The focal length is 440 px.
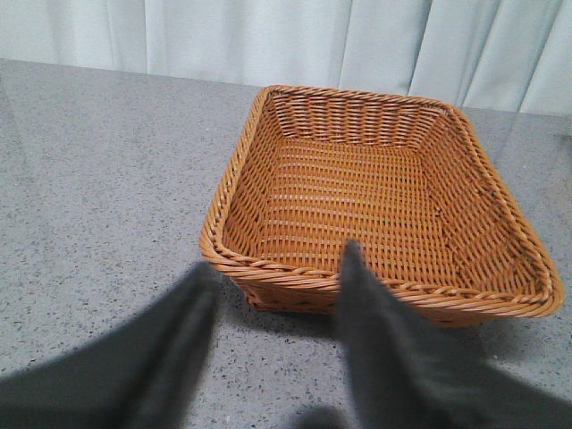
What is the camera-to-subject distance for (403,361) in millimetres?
77

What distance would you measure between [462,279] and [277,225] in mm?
162

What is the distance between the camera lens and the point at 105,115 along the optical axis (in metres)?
0.585

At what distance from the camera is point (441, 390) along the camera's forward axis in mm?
68

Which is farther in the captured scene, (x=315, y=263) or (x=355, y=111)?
(x=355, y=111)

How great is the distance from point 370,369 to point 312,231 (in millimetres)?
308

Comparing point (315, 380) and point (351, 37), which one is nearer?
point (315, 380)

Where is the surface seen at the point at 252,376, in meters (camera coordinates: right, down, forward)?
(-0.022, 0.118, 0.285)

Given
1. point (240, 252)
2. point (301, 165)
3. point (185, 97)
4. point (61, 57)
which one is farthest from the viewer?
point (61, 57)

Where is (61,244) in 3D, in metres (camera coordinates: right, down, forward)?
(-0.191, 0.042, 0.373)

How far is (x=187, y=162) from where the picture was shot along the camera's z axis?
503 millimetres

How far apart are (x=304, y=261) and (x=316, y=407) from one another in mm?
120

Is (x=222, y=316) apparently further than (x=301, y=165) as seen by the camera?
No

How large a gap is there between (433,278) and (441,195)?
0.114 m

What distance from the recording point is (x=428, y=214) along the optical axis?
43.4cm

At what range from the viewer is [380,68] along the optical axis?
69.7cm

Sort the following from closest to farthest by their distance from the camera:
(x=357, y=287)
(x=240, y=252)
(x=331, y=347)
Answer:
1. (x=357, y=287)
2. (x=331, y=347)
3. (x=240, y=252)

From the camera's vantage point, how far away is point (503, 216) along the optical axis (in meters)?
0.356

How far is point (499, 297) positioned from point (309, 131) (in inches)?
12.97

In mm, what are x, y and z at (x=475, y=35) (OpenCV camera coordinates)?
(284, -239, 663)

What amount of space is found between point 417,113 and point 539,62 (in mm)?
299

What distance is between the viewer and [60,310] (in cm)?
31.6

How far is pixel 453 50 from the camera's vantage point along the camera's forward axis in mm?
673
